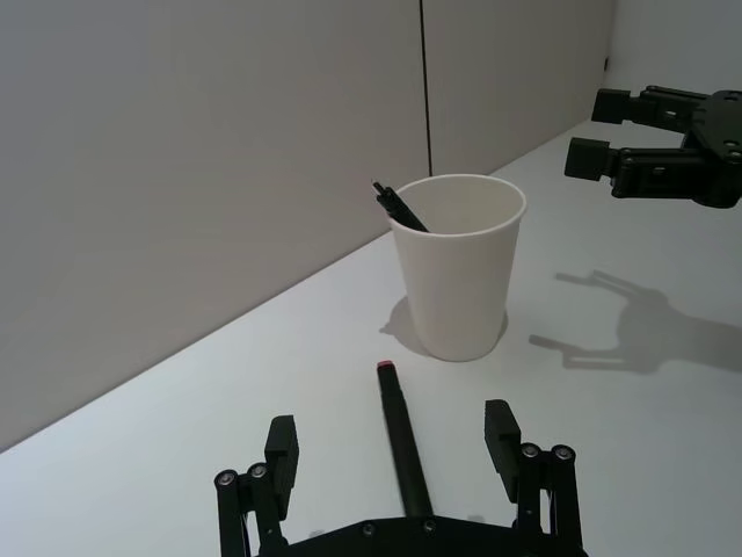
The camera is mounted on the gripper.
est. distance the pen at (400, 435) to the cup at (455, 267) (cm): 10
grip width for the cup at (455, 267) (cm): 7
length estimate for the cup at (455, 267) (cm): 13
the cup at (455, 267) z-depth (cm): 27
